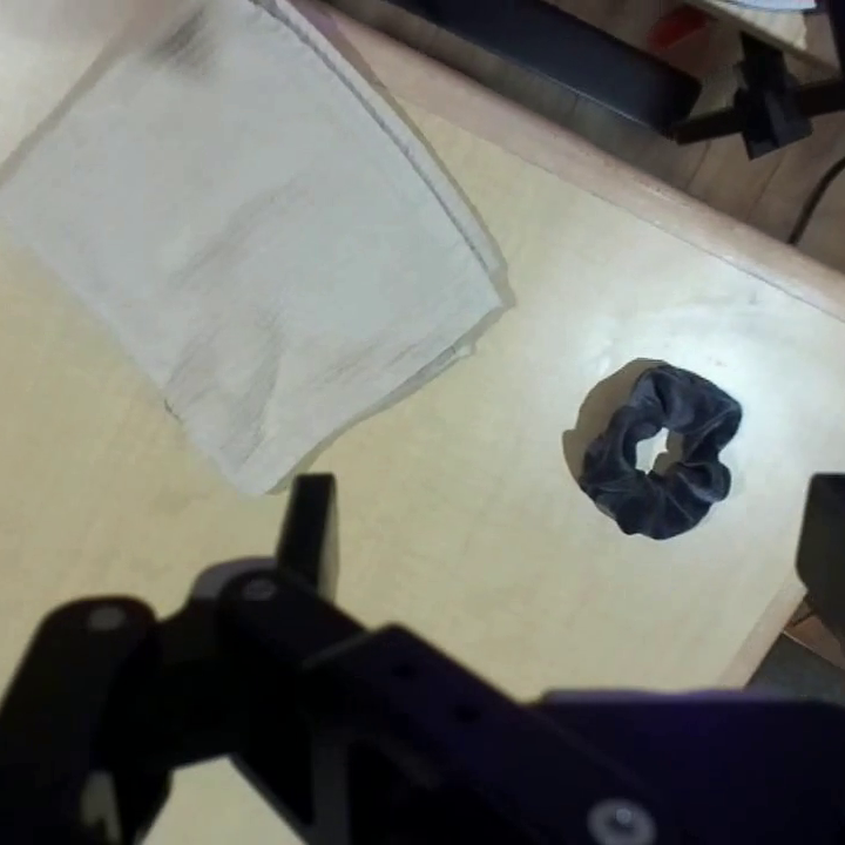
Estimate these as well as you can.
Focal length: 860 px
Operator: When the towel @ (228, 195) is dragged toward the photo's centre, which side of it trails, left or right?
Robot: left
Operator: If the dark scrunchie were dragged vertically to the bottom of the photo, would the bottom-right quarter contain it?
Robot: yes
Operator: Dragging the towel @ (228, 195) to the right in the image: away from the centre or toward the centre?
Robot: toward the centre
